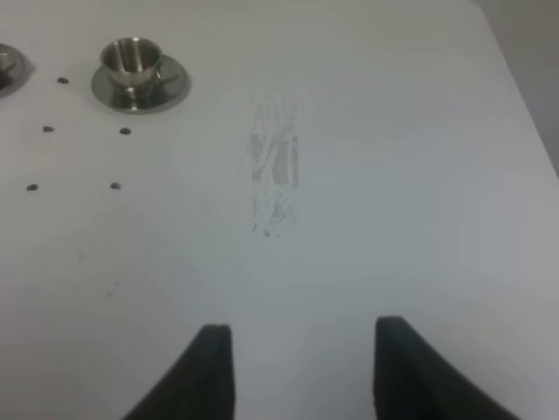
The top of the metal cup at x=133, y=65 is 1.6 inches above the tabletop.
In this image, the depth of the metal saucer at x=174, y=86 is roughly 21.3 inches.
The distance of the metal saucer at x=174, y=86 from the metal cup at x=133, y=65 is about 1.8 inches.
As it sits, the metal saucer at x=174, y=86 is 0.6 inches tall.
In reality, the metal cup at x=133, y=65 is 2.3 inches wide.
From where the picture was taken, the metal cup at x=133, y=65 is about 21.1 inches away.
